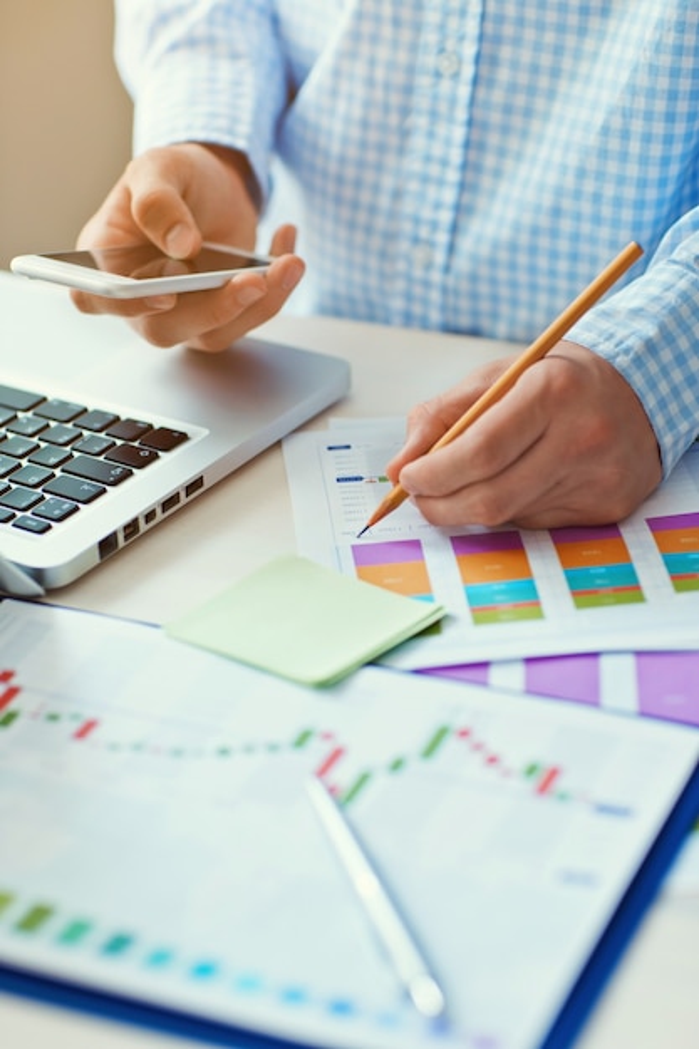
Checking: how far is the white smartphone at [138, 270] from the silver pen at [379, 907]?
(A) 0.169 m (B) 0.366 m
(B) 0.366 m
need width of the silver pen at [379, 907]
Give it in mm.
9 mm
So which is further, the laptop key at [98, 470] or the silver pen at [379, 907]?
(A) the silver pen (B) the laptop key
(B) the laptop key
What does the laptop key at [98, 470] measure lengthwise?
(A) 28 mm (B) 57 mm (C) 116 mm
(A) 28 mm
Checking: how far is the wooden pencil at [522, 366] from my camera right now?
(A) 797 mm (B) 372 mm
(A) 797 mm
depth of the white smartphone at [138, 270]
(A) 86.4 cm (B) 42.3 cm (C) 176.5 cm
(A) 86.4 cm
